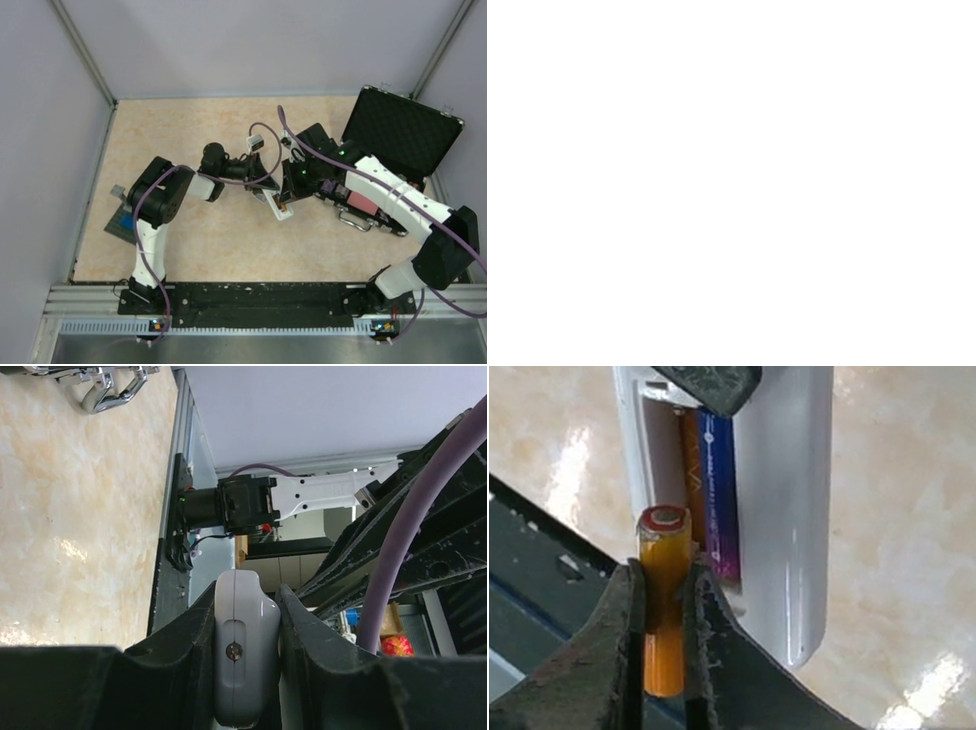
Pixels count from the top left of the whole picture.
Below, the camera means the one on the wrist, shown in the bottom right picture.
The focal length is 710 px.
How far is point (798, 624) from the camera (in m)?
0.16
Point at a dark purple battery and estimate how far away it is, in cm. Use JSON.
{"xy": [717, 499], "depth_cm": 14.9}
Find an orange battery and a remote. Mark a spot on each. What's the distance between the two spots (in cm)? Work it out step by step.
Orange battery: pixel (661, 606), depth ≈ 13.1 cm
Remote: pixel (790, 376), depth ≈ 13.0 cm
Offset in the image plane ≈ 4.9 cm
Depth offset = 13.1 - 13.0 = 0.1 cm
Total distance = sqrt(offset in the image plane^2 + depth offset^2) = sqrt(4.9^2 + 0.1^2) = 4.9 cm
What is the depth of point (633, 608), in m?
0.11
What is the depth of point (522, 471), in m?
0.39
